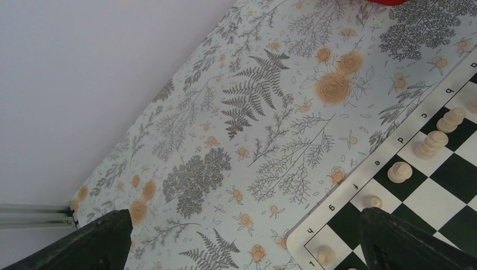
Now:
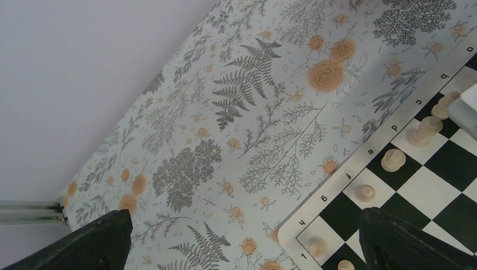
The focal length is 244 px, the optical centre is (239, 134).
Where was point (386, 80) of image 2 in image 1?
[392, 93]
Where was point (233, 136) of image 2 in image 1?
[242, 145]
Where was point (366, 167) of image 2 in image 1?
[373, 178]
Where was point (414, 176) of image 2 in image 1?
[420, 187]
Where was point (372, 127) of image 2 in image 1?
[378, 139]
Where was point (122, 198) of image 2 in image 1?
[132, 203]
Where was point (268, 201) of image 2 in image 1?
[276, 209]
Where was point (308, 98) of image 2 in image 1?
[316, 109]
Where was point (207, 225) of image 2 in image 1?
[217, 232]
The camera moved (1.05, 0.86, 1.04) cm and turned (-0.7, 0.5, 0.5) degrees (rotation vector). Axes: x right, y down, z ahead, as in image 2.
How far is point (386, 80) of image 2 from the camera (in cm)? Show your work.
Match in image 1: (392, 93)
Lens distortion: small
Without the rotation = (392, 93) rotated by (0.7, -0.5, -0.5) degrees = (389, 89)
Shift in y = 89 - 80 = 9 px, too small to triangulate
Estimated depth ≈ 28.5 cm
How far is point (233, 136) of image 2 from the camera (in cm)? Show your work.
Match in image 1: (242, 145)
Lens distortion: small
Without the rotation = (242, 145) rotated by (0.7, -0.5, -0.5) degrees = (240, 142)
Shift in x = 240 - 233 = 7 px, too small to triangulate
Estimated depth ≈ 35.1 cm
